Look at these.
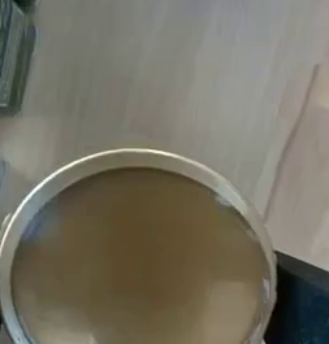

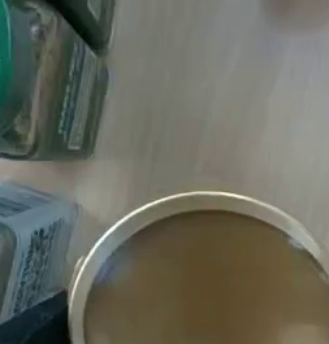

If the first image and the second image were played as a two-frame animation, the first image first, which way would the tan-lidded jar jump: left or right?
right

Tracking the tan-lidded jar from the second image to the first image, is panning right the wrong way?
yes

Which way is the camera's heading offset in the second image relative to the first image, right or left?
left

